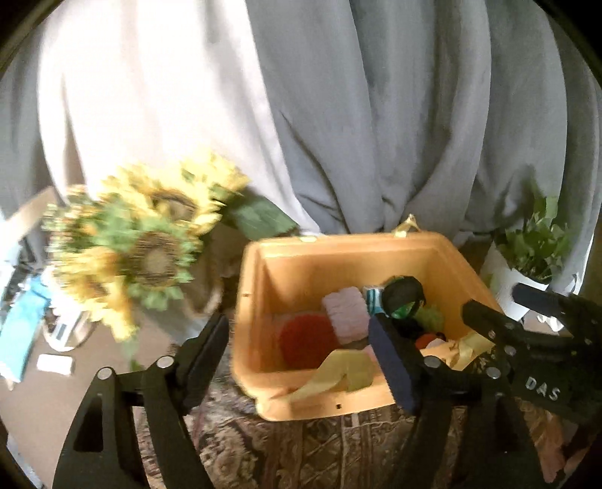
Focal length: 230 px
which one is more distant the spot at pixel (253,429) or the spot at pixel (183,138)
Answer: the spot at pixel (183,138)
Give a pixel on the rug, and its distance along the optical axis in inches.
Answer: (301,451), 8.0 in
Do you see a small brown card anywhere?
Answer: no
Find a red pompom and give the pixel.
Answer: (304,338)
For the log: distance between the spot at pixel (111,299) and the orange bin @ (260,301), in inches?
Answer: about 5.9 in
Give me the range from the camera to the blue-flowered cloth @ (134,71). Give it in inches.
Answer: I can't answer that: there isn't a blue-flowered cloth in the photo.
